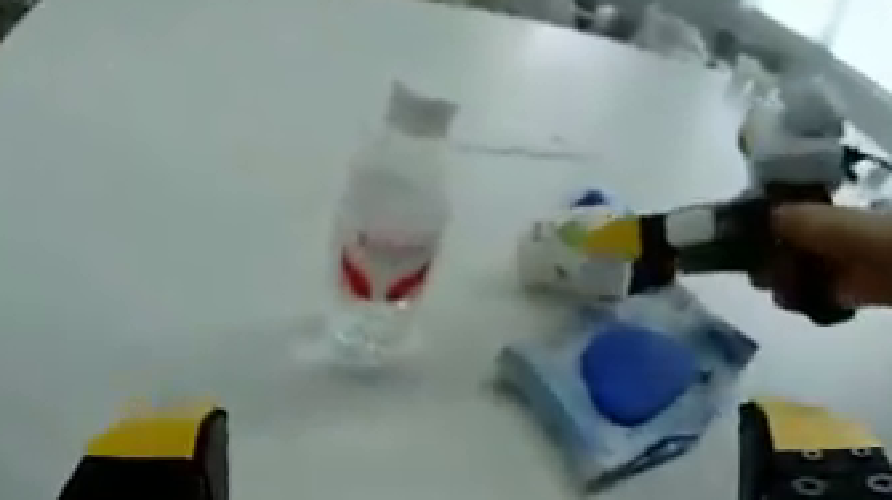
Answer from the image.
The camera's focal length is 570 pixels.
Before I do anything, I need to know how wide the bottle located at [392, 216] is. 0.052 m
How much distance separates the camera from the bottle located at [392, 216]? 0.267 m
